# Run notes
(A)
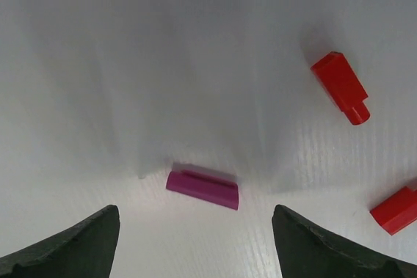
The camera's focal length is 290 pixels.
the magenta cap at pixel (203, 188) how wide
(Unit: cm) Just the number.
1.5
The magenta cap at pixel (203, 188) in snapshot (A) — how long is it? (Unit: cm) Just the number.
4.1
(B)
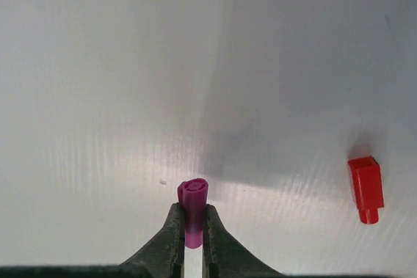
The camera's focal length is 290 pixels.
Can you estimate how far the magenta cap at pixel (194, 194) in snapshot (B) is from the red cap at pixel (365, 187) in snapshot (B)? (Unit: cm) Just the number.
8.3
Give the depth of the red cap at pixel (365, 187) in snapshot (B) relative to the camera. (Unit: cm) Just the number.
13.8
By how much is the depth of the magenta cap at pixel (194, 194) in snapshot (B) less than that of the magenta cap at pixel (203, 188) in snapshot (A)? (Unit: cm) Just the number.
2.7
